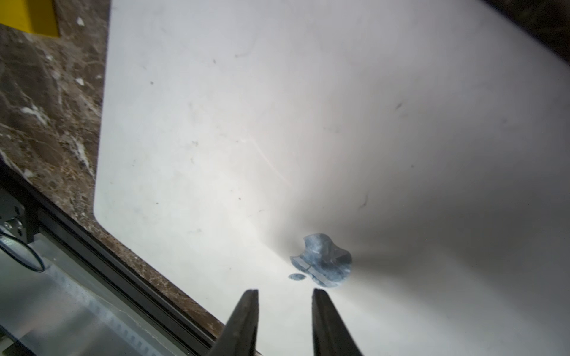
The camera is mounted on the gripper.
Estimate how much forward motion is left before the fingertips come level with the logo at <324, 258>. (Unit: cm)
Around 1.7 centimetres

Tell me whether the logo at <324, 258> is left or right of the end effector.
Right

